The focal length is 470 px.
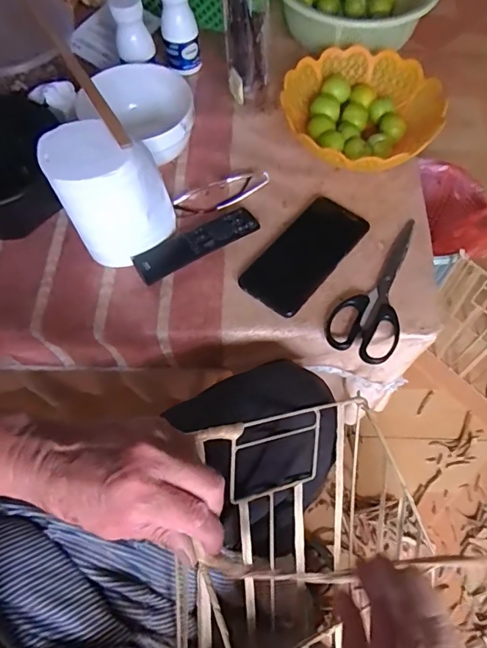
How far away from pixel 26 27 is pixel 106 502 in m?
0.659

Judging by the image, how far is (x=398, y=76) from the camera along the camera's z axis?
63.6 centimetres

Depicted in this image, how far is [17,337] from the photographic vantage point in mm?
530

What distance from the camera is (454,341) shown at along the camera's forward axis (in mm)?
933

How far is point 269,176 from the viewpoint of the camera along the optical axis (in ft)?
2.002

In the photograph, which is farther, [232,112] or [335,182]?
[232,112]

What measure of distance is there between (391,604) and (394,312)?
1.000 feet

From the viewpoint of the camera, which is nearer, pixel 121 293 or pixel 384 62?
pixel 121 293

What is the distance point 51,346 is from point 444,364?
0.729 meters

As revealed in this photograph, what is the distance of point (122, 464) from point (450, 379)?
2.594 ft

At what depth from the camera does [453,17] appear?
136.9cm

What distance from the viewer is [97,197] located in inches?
18.39

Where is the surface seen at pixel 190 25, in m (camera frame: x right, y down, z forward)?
(-0.067, -0.391, 0.656)

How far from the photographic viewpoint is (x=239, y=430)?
38.6cm

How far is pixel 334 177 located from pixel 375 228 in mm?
96

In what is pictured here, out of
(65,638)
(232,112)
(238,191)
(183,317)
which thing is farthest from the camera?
(232,112)

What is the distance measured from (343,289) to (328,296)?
0.019m

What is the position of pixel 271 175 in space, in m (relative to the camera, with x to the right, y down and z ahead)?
(0.037, -0.188, 0.612)

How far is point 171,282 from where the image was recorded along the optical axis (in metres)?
0.531

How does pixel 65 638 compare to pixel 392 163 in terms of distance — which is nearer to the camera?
pixel 65 638

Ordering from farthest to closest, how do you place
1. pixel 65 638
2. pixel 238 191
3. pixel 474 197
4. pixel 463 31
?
1. pixel 463 31
2. pixel 474 197
3. pixel 238 191
4. pixel 65 638

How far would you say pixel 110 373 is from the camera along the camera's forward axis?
0.597 metres

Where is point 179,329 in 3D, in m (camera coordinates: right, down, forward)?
(-0.068, 0.008, 0.511)
